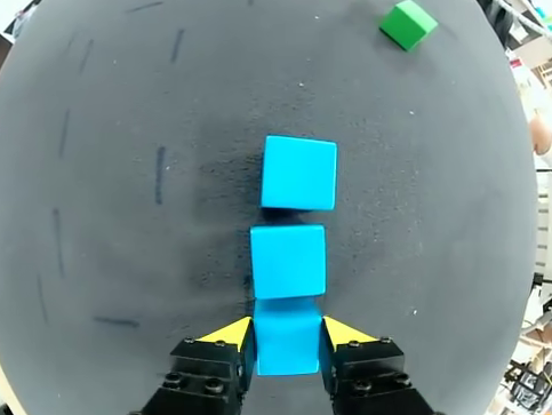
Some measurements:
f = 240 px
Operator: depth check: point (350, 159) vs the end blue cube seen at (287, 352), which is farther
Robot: point (350, 159)
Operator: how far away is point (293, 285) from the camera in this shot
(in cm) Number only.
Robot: 9.6
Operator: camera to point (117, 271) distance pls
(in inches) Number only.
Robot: 4.5
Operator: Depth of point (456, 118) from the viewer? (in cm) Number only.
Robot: 14.3
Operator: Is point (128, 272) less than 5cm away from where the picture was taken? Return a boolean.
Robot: false
